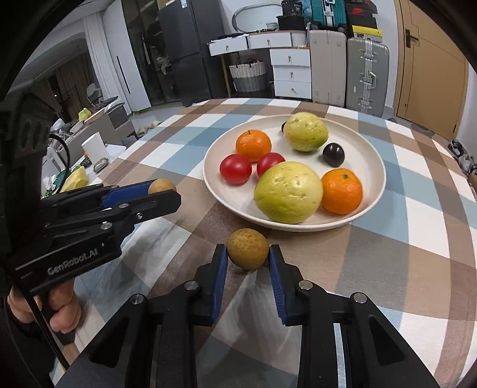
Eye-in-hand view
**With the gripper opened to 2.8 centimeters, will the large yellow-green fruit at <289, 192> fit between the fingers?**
No.

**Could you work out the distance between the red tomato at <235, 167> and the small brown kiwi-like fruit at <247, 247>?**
About 9 centimeters.

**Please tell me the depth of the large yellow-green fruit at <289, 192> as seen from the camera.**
About 12 centimeters.

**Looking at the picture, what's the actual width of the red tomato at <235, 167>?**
About 3 centimeters.

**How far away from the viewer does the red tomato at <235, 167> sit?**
About 18 centimeters.

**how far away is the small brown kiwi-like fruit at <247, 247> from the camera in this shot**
About 11 centimeters.

